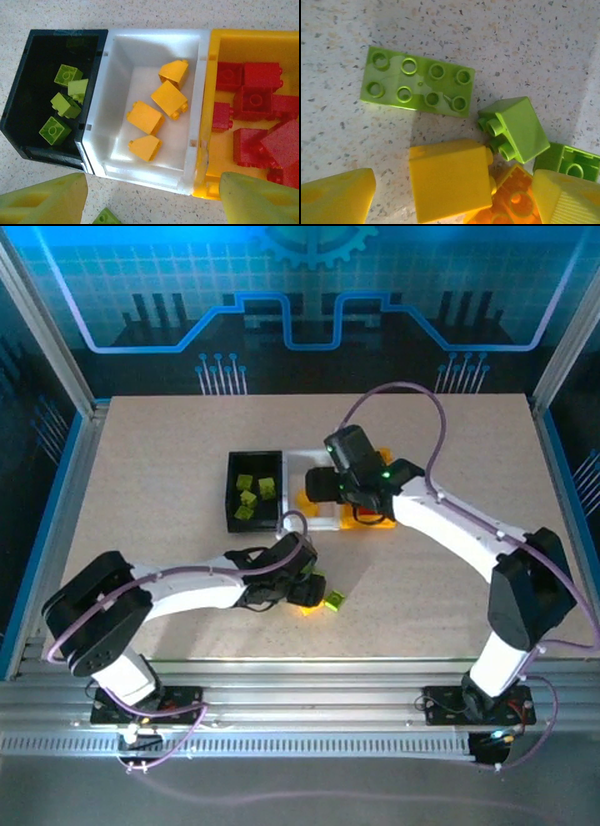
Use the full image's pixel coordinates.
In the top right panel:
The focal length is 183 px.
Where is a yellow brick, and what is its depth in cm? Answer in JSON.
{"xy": [450, 179], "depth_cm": 8.8}
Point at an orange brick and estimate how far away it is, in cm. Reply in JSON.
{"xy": [513, 201], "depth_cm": 10.1}
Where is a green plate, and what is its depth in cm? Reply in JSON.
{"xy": [418, 84], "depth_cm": 10.5}
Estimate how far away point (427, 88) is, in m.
0.107
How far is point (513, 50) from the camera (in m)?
0.130
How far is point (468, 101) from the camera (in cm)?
11.2
